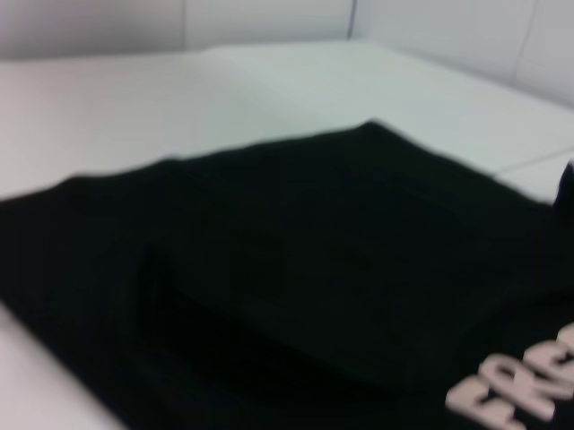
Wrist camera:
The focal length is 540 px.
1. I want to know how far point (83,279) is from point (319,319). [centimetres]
15.9cm
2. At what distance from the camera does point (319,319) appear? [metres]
0.358m
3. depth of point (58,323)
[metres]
0.329m
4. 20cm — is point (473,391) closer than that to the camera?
No
